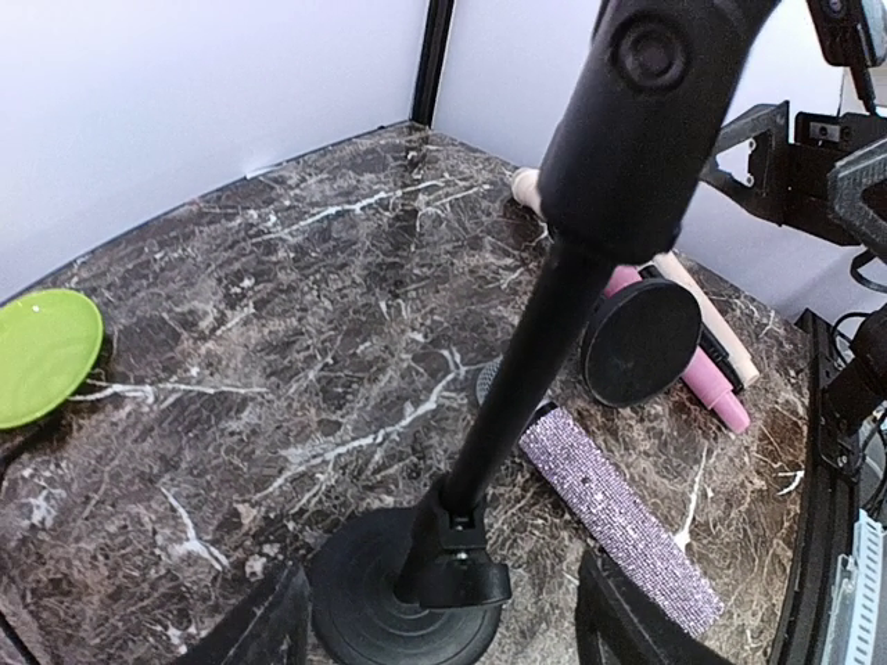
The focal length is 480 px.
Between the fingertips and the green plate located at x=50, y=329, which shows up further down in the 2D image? the fingertips
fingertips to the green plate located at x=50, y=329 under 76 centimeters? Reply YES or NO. YES
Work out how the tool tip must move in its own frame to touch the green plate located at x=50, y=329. left: 33.7 centimeters / down: 4.0 centimeters / forward: 23.3 centimeters
